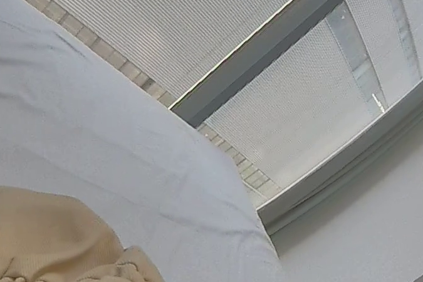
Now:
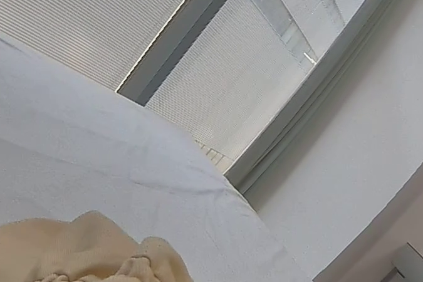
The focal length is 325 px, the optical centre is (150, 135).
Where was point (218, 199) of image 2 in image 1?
[243, 242]
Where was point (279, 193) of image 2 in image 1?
[311, 240]
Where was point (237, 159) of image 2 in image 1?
[280, 193]
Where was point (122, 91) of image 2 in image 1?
[180, 106]
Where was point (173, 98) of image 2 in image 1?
[234, 117]
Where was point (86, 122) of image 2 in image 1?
[133, 141]
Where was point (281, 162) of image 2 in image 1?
[322, 207]
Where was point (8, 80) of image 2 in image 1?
[65, 88]
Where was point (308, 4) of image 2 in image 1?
[386, 52]
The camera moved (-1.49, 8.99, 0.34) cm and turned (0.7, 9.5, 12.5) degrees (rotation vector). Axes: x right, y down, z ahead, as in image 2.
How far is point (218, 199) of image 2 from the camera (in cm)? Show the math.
Same point in image 1: (243, 242)
Lens distortion: too large to triangulate
Depth by eye ≈ 111.6 cm
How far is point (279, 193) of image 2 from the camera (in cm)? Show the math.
Same point in image 1: (311, 240)
Lens distortion: too large to triangulate
Depth by eye ≈ 201.3 cm
